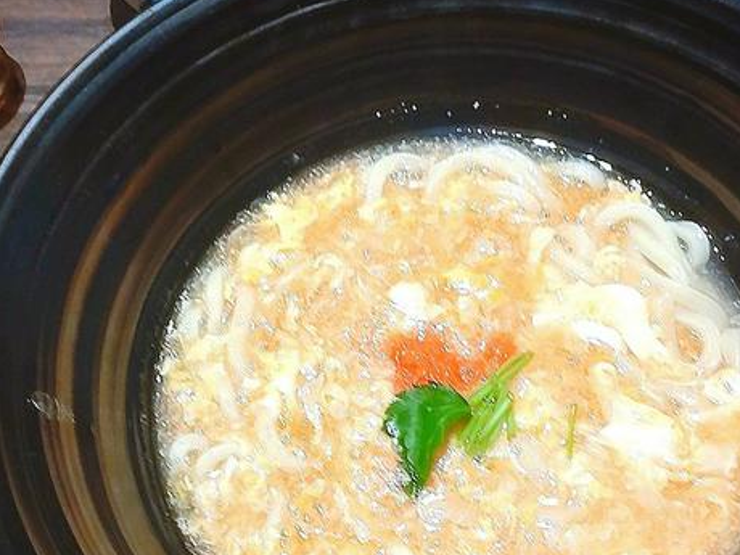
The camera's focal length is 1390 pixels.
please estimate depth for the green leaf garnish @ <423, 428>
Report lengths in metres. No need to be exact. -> 0.40
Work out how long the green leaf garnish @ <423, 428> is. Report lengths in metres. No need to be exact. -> 0.03
